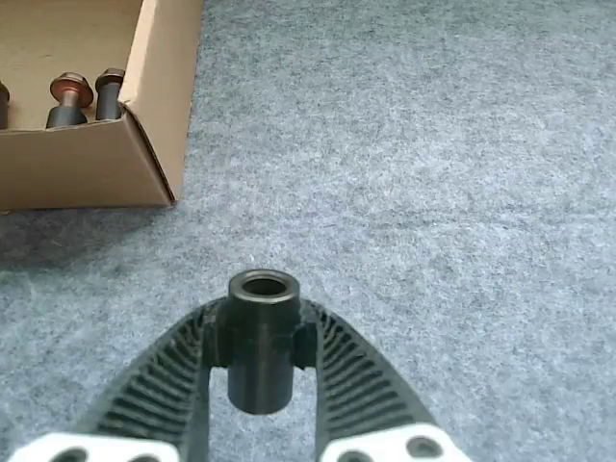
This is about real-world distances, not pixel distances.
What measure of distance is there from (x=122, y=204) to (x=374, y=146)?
122 millimetres

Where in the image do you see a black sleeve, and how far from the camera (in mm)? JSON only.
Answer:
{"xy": [261, 356], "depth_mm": 110}

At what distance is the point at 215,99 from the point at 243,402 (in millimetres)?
167

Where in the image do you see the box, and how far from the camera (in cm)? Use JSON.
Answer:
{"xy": [96, 172], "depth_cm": 17.3}

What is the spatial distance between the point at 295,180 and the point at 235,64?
8.8 cm

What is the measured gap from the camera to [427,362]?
166mm

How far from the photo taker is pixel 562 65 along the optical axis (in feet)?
0.800

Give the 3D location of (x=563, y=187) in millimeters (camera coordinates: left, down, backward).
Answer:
(-122, -16, -204)

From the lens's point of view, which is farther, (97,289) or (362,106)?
(362,106)

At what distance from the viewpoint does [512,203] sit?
200mm

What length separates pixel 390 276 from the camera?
0.599 ft

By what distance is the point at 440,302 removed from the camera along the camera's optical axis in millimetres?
177

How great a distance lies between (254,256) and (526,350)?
0.370 feet

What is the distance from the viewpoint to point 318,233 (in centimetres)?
19.3

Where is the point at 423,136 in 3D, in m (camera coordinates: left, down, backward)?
(-0.061, -0.043, -0.219)

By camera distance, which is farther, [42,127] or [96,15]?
[96,15]

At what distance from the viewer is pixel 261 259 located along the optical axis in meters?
0.187

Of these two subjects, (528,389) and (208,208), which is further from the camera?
(208,208)

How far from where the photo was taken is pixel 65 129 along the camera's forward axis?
149 mm
